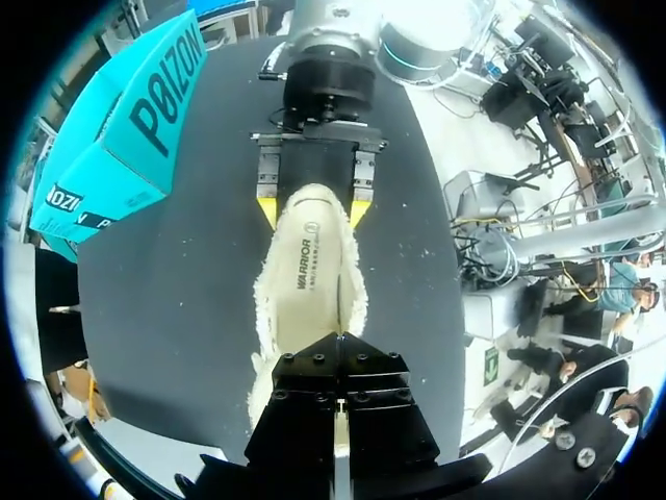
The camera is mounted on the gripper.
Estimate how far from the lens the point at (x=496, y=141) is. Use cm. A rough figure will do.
134

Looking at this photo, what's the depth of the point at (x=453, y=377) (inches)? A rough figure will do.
10

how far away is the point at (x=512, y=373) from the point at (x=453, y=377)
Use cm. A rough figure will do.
160

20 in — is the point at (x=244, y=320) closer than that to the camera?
Yep.

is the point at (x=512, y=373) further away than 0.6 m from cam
Yep.

